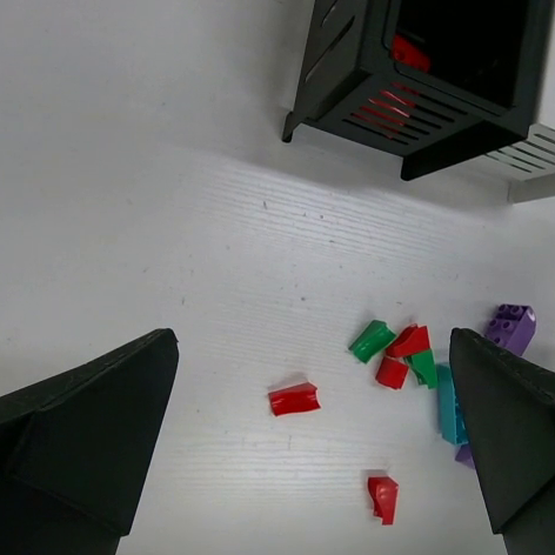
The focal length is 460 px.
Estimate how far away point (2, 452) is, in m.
0.072
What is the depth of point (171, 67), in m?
0.306
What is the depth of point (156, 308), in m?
0.307
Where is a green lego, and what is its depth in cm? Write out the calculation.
Position in the image: (375, 338)
Endpoints: (356, 357), (386, 327)
Size in the image = √((386 − 356)² + (357 − 327)²) = 42 px
Actual size ≈ 3.2 cm
Depth = focal length × actual size ÷ size in the image = 460 × 3.2 ÷ 42 = 35.0 cm
